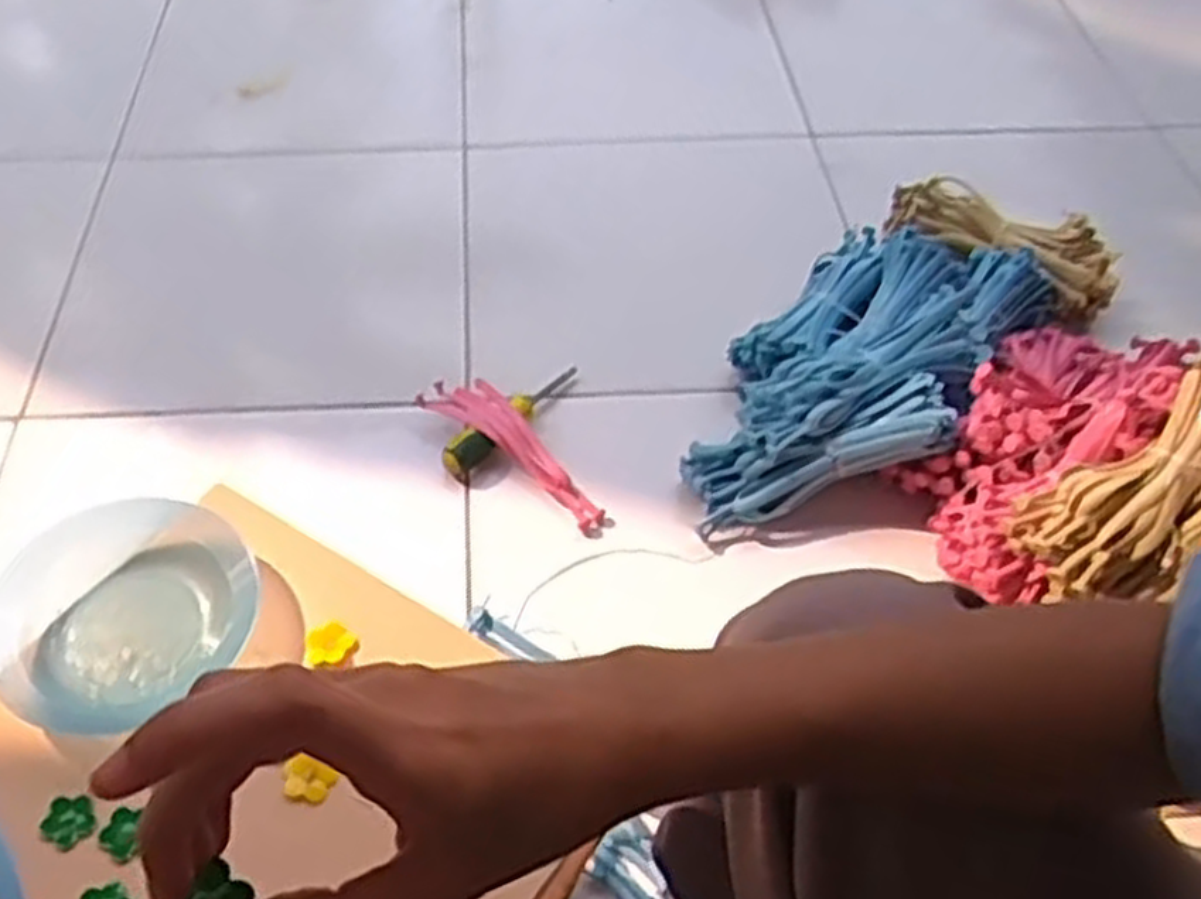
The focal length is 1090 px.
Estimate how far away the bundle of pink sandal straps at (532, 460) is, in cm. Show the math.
Endpoints: (433, 384), (610, 523)
Real span ≈ 19.1 cm
Span in pixels = √((610 − 433)² + (523 − 384)²) = 225 px
Distance = focal length × real span ÷ span in pixels = 1090 × 19.1 ÷ 225 = 92.5 cm
